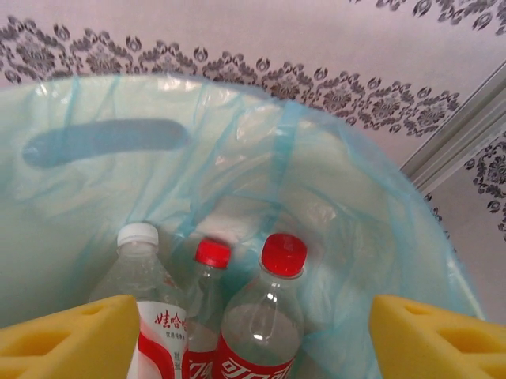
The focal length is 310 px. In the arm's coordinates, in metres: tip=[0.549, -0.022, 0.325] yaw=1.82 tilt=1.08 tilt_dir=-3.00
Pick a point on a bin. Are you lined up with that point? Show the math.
Bin: at (356, 181)
Spot straight below the gripper: (208, 373)
Offset right in the image: about 0.057 m
Offset up in the image: about 0.071 m
Image right, in the arm's axes = (cos(yaw), sin(yaw)) = (cos(1.82), sin(1.82)) = (-0.247, 0.969)
Image up, in the arm's axes = (-sin(yaw), cos(yaw)) = (-0.969, -0.247)
Move = offset right * image right + offset up * image up = 0.057 * (-0.247, 0.969) + 0.071 * (-0.969, -0.247) = (-0.083, 0.038) m
New position = tip + move = (0.549, -0.022) + (-0.083, 0.038) = (0.466, 0.016) m
Length of the move = sqrt((-0.083)^2 + 0.038^2) = 0.091 m
Lined up (within 0.02 m)? 0.091 >= 0.02, so no
